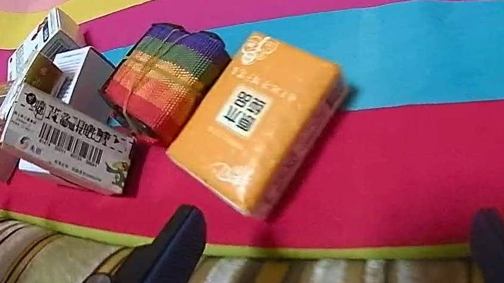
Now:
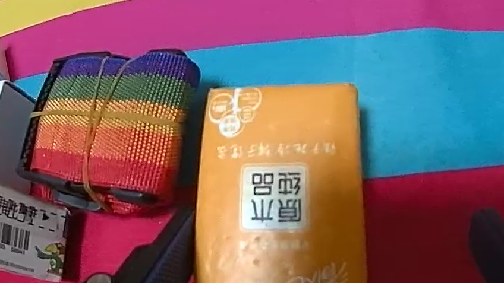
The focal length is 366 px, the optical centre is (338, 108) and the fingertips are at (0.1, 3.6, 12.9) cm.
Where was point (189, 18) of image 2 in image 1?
[235, 2]
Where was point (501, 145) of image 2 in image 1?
[478, 87]
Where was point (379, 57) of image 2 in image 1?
[381, 22]
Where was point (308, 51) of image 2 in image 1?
[325, 20]
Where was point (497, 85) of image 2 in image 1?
[477, 41]
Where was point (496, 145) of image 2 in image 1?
[473, 86]
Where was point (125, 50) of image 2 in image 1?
[186, 26]
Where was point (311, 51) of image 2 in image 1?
[328, 20]
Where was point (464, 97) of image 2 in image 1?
[448, 49]
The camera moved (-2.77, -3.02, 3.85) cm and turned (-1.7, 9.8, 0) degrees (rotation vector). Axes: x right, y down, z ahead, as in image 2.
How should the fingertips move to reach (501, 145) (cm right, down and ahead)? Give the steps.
In image 1: (478, 87)
Lens distortion: large, but it mostly cancels out here
Without the rotation = (478, 87) rotated by (1.7, -9.8, 0) degrees = (410, 77)
Disparity in x = 410 - 501 = -91 px
Pixels from centre = 410 - 338 = 72 px
Depth = (focal length * move right - pixels from centre * move ahead) / disparity = (366 * (-2.77) - 72 * 3.85) / (-91) = (-1013.82 - 277.2) / (-91) = -1291.02 / (-91) = 14.2 cm
Right of the camera ~ 6.8 cm
Down from the camera ~ 1.6 cm
Offset = (right, down, depth) - fingertips = (6.8, 1.6, 14.2) - (0.1, 3.6, 12.9) = (6.7, -2.0, 1.3) cm
Between the fingers? no
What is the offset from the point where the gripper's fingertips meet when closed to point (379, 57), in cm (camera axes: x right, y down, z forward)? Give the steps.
In image 1: (381, 22)
Lens distortion: small
Without the rotation = (381, 22) rotated by (1.7, -9.8, 0) degrees = (318, 11)
Disparity in x = 318 - 379 = -61 px
Pixels from centre = 318 - 338 = -20 px
Depth = (focal length * move right - pixels from centre * move ahead) / disparity = (366 * (-2.77) - (-20) * 3.85) / (-61) = (-1013.82 - (-77)) / (-61) = -936.82 / (-61) = 15.4 cm
Right of the camera = (x - centre x) * depth / focal length = (379 - 338) * 15.4 / 366 = 1.7 cm
Down from the camera = (y - centre y) * depth / focal length = (57 - 108) * 15.4 / 366 = -2.1 cm
Offset = (right, down, depth) - fingertips = (1.7, -2.1, 15.4) - (0.1, 3.6, 12.9) = (1.6, -5.7, 2.5) cm
Between the fingers? no
